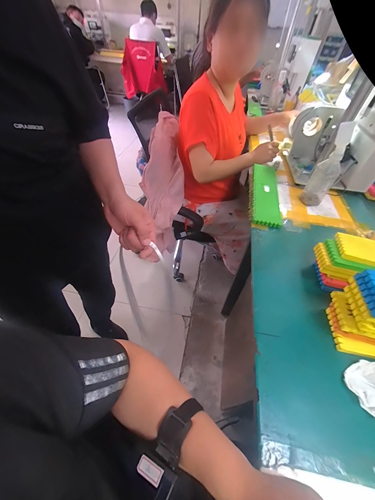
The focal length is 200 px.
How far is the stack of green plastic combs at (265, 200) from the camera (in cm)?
68.5
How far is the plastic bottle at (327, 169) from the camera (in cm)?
59.2
